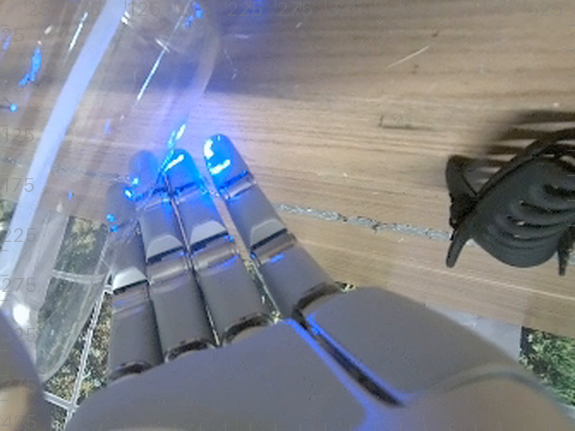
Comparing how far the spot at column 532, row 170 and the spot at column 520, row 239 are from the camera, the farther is the spot at column 520, row 239.
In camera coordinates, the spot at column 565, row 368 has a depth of 524 mm.
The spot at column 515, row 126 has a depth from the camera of 190 mm.
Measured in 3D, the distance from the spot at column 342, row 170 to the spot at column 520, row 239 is 90 mm.
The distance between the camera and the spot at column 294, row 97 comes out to 192 mm.
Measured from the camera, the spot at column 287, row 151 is 244 mm away.
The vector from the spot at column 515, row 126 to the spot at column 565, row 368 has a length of 440 mm.
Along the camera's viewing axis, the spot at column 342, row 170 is 254 mm out.
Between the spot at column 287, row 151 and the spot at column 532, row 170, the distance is 115 mm.
